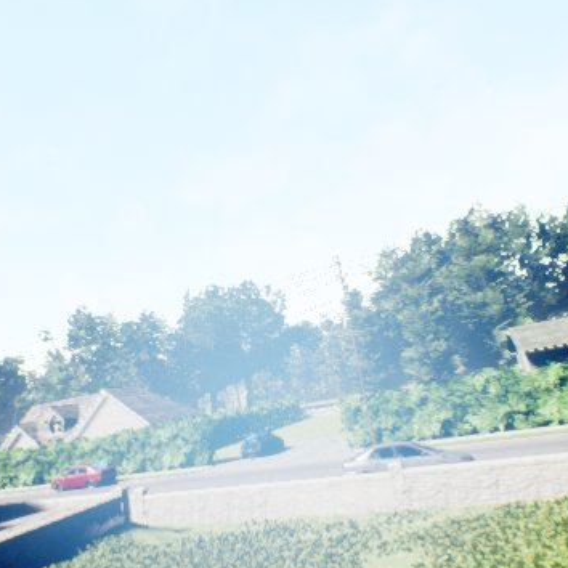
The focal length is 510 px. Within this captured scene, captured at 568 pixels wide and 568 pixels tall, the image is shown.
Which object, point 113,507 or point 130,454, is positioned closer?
point 113,507

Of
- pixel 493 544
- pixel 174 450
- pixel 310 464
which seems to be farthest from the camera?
pixel 174 450

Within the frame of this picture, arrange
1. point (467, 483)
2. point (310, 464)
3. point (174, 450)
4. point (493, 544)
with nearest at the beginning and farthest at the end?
point (493, 544)
point (467, 483)
point (310, 464)
point (174, 450)

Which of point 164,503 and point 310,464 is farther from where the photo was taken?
point 310,464

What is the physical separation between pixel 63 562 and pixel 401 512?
9.86 meters

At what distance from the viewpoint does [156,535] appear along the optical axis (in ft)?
52.1

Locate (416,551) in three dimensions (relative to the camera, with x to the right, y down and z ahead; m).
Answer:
(2.72, 5.64, 10.55)

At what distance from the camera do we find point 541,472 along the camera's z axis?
49.5ft

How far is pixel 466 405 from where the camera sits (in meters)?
30.7

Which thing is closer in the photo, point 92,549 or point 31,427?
point 92,549

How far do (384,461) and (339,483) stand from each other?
3.34 m

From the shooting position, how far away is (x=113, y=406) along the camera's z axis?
167ft

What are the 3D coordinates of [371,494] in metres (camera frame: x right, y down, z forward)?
(2.78, 6.98, 16.48)

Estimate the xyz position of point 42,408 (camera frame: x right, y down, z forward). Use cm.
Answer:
(-2968, 1555, 5930)

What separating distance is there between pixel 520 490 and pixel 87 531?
13.1 meters

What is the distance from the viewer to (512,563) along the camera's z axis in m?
8.60

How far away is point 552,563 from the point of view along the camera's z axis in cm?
829

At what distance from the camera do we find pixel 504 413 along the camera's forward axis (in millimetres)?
30403

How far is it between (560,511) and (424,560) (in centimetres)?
586

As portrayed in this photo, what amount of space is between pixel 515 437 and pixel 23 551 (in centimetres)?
2379

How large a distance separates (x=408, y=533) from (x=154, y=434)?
2845cm

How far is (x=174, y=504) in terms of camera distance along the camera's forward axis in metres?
18.7

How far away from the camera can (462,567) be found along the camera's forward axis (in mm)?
8800
